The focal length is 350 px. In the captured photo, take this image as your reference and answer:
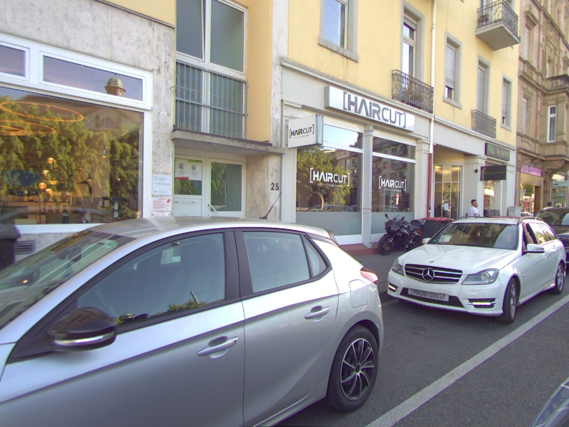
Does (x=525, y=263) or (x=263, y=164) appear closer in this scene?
(x=525, y=263)

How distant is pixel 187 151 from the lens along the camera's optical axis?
738 centimetres

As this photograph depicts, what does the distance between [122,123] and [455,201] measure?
15003 mm

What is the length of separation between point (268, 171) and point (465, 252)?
165 inches

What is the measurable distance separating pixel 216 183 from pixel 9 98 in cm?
478

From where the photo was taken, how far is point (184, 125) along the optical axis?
284 inches

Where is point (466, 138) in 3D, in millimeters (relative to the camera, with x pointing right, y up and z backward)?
(7272, 2882, -13989)

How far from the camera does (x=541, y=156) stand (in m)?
20.1

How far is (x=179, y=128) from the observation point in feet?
23.9

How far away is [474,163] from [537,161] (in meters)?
8.02

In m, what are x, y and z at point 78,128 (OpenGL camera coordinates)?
(-6.30, 2.49, -10.85)

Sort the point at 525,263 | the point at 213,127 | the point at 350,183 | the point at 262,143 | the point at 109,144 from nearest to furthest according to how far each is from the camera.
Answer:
1. the point at 525,263
2. the point at 262,143
3. the point at 213,127
4. the point at 109,144
5. the point at 350,183

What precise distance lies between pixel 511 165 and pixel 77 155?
18871 mm

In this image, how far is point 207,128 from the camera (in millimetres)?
7657

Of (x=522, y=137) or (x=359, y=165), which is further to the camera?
(x=522, y=137)

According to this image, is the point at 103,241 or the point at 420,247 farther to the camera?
the point at 420,247

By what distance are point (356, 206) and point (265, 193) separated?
366 centimetres

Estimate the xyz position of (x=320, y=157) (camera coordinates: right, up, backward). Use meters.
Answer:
(1.66, 2.45, -16.06)

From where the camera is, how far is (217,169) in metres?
9.52

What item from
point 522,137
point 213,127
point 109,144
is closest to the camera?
point 213,127

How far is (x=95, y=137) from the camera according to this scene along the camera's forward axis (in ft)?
30.8

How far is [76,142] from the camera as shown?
37.1 feet

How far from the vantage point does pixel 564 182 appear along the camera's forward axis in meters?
22.0
